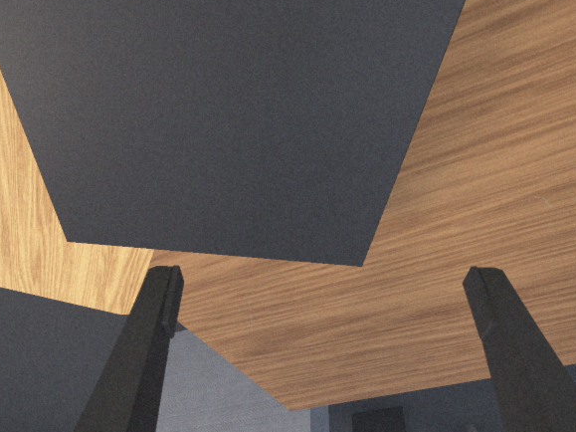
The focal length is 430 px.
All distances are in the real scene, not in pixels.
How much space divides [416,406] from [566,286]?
2.101 metres

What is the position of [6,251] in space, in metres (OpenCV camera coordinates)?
(-0.227, 0.029, 0.347)

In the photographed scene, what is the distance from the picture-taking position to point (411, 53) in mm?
185

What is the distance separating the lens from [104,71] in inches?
7.60

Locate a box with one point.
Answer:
(221, 108)

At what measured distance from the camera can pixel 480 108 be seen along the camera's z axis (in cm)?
25.0

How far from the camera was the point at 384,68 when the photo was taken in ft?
0.624

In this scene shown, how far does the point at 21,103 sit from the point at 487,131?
25.2 cm

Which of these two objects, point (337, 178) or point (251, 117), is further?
point (337, 178)

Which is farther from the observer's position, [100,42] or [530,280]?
[530,280]

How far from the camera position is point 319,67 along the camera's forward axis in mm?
190

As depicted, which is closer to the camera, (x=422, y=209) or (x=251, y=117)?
(x=251, y=117)

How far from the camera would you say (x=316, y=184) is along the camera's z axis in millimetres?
239

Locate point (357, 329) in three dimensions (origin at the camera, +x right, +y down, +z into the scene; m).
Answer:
(0.069, 0.113, 0.427)

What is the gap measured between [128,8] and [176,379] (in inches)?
61.53

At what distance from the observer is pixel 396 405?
220.5cm

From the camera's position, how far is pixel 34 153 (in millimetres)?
226

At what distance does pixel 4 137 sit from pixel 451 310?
37.7cm
